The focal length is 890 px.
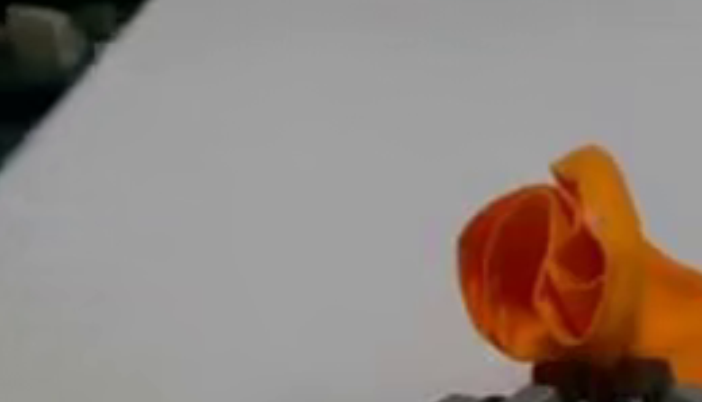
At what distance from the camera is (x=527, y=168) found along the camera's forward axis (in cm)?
40.2

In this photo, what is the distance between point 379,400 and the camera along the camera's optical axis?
298mm

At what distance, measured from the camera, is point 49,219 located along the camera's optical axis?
15.81 inches

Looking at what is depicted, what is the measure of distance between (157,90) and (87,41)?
5.269ft

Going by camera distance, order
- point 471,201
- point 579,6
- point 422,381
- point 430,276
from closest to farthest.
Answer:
point 422,381 → point 430,276 → point 471,201 → point 579,6

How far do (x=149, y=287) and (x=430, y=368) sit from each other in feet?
0.379

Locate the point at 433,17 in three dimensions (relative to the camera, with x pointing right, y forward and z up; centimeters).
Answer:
(5.1, 54.4, 11.2)

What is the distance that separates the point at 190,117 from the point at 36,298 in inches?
5.27

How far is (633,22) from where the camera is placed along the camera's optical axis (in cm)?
52.0

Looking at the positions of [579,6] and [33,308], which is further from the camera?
[579,6]

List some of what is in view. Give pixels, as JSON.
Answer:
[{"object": "pinched fabric", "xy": [554, 260]}]

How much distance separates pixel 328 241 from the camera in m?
0.371

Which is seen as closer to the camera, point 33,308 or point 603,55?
point 33,308

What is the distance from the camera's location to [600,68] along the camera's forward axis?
1.564 ft

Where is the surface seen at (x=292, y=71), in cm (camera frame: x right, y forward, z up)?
(-2.9, 49.9, 7.0)

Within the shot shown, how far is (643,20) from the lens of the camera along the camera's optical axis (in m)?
0.523

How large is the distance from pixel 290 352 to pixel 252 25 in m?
0.282

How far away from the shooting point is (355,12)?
0.559m
